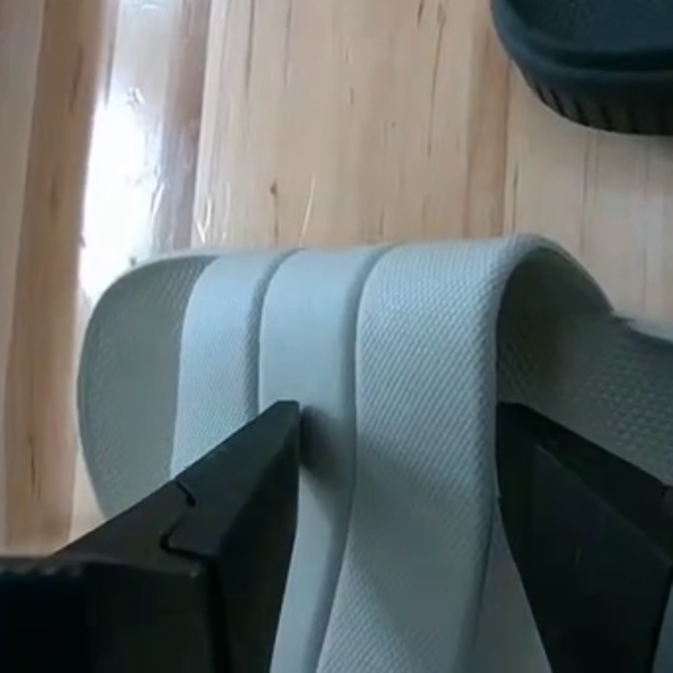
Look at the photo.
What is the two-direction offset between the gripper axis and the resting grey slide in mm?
1 mm to the left / 20 mm up.
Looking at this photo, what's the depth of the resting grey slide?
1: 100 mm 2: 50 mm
1
